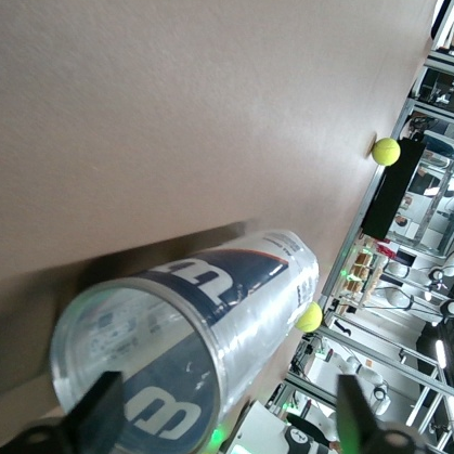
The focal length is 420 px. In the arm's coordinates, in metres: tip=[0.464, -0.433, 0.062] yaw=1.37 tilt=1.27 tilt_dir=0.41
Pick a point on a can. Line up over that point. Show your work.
Can: at (158, 337)
Going straight down, the gripper lands at: (105, 333)
Error right in the picture: about 0.013 m
Error up in the picture: about -0.017 m
Picture right, in the arm's axes = (cos(yaw), sin(yaw)) = (cos(1.37), sin(1.37)) = (0.199, 0.980)
Picture up, in the arm's axes = (-sin(yaw), cos(yaw)) = (-0.980, 0.199)
Move = error right * picture right + error up * picture up = 0.013 * (0.199, 0.980) + (-0.017) * (-0.980, 0.199) = (0.019, 0.009) m
Goal = tip + move = (0.464, -0.433) + (0.019, 0.009) = (0.483, -0.424) m
Distance to move = sqrt(0.019^2 + 0.009^2) = 0.021 m
Lined up to begin with (within 0.02 m)? 0.021 >= 0.02, so no
